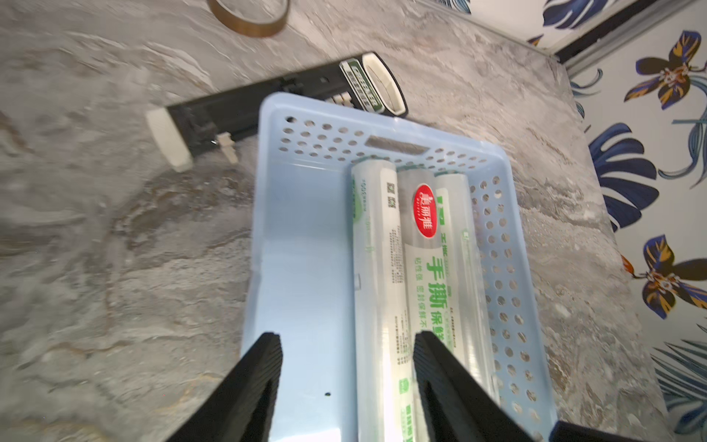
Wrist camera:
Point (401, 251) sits 23.1 centimetres from the camera.
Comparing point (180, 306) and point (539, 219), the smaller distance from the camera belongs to point (180, 306).
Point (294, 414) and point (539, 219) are 42.1 centimetres apart.
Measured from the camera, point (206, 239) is 21.1 centimetres away.
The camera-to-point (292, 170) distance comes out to 25.2 centimetres.
